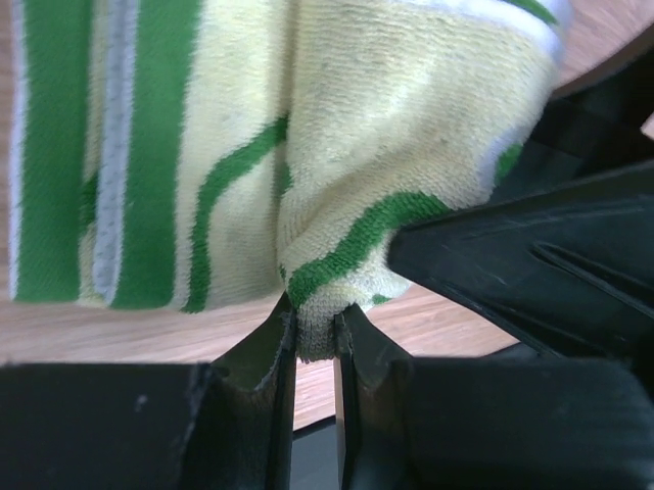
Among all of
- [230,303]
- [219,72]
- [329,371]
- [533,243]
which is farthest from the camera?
[329,371]

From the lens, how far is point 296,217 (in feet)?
0.45

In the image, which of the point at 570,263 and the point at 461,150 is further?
the point at 461,150

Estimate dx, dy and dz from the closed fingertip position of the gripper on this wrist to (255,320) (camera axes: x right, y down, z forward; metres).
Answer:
(-0.027, 0.012, 0.019)

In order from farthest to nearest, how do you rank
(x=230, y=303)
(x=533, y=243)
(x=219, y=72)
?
(x=230, y=303), (x=219, y=72), (x=533, y=243)

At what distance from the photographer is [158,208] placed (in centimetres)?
12.6

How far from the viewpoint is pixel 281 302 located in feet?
0.42

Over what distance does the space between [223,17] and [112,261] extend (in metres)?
0.08

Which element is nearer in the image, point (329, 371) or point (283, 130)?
point (283, 130)

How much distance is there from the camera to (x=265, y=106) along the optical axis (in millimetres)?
135

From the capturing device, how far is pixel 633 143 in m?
0.15

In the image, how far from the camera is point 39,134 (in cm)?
10.1

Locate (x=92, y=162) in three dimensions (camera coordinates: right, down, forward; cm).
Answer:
(-6.6, -2.4, 11.1)

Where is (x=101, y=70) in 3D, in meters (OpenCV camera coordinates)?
(-0.060, -0.046, 0.104)

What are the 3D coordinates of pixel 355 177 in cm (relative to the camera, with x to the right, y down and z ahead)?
(0.9, -2.3, 13.0)

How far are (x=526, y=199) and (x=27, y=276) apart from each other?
0.14 metres

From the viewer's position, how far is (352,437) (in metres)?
0.06

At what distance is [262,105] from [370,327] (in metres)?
0.08

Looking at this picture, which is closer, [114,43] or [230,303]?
[114,43]

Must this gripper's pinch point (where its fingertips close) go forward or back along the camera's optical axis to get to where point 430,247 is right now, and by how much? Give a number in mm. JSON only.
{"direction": "back", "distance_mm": 45}

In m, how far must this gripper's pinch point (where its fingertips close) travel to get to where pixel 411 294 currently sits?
0.10

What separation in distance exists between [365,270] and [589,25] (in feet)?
0.69

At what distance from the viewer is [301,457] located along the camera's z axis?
0.23m

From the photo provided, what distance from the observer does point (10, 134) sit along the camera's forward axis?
97 mm

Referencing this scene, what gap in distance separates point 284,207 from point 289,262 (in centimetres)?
2.1

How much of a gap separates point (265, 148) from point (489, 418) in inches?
4.86

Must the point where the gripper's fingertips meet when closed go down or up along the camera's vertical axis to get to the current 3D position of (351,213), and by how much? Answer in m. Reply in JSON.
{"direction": "up", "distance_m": 0.029}
